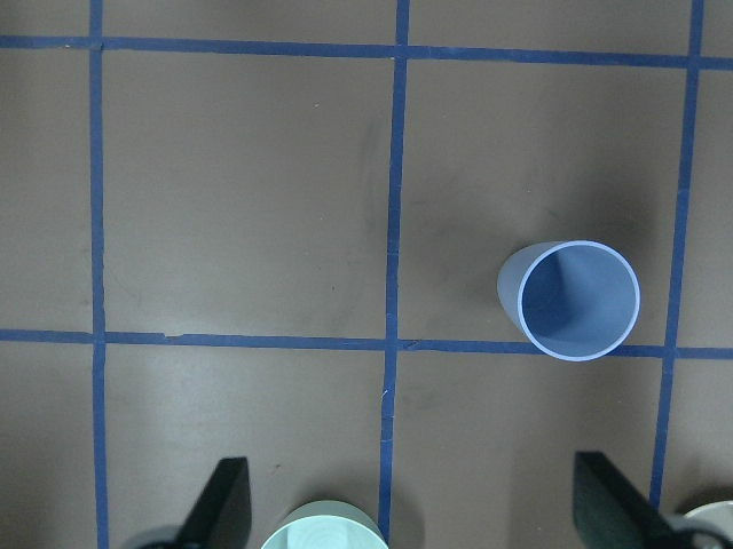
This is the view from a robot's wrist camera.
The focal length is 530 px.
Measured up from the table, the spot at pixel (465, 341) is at 0.0 cm.
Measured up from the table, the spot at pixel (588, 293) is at 4.4 cm.
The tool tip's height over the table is 28.5 cm.
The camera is 43.8 cm above the table.
